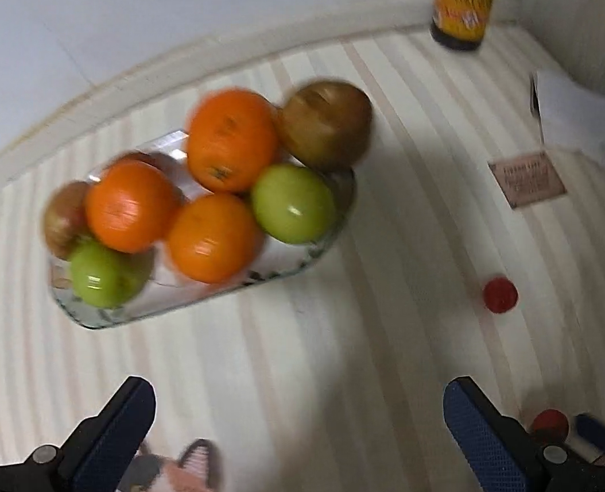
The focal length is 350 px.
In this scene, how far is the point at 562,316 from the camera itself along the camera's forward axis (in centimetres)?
22.0

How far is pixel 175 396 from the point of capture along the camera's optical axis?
234 millimetres

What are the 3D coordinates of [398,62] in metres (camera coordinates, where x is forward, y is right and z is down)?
(0.331, 0.101, -0.197)

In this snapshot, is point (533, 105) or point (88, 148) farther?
point (88, 148)

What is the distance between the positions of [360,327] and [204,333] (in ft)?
0.377

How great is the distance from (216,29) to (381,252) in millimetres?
282

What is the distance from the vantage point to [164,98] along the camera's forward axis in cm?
35.2

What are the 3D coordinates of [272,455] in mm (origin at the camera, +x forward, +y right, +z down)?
(212, -21, 144)

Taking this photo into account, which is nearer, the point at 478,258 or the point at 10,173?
the point at 478,258

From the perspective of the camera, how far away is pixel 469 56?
33.0 centimetres

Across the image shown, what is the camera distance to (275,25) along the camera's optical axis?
32.0cm

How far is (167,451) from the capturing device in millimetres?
218

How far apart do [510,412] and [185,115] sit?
39.5cm

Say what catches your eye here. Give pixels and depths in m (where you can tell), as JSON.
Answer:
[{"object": "glass fruit bowl", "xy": [307, 256]}, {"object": "small brown card", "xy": [527, 183], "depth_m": 0.265}, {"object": "white tissue", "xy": [582, 115]}]

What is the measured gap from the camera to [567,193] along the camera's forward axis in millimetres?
257

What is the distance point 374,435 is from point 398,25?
0.419m

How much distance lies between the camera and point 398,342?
0.759ft
